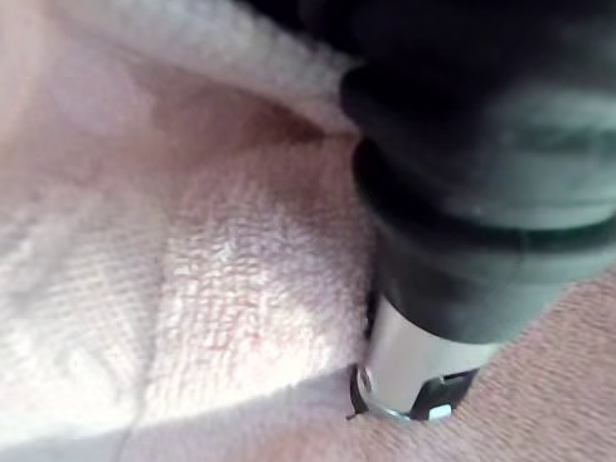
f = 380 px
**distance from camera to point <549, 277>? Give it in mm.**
Approx. 67 mm.

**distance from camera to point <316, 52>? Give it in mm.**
Approx. 93 mm.

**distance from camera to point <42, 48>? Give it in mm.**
Approx. 119 mm.

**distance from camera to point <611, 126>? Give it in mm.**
Approx. 58 mm.

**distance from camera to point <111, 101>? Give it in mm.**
Approx. 123 mm.

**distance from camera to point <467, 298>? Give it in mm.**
Approx. 77 mm.

